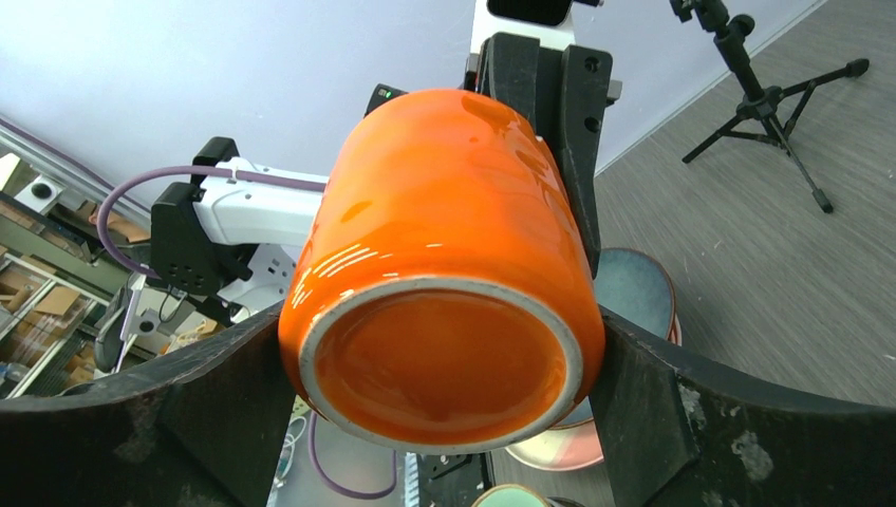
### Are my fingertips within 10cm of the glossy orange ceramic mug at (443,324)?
yes

